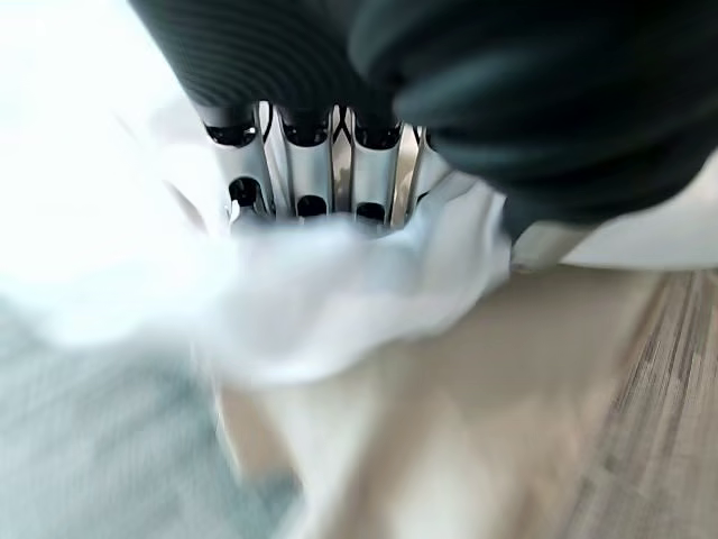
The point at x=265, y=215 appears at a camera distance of 13.0 centimeters.
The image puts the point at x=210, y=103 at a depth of 8.7 centimeters.
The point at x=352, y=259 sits 12.0 centimeters from the camera.
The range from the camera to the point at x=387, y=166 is 11.6 centimeters.
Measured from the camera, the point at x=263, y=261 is 12.4 centimeters away.
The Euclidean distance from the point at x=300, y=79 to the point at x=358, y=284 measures 6.5 centimeters.
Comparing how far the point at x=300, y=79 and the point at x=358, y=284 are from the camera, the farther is the point at x=358, y=284.
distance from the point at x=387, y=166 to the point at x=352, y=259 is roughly 3.3 centimeters
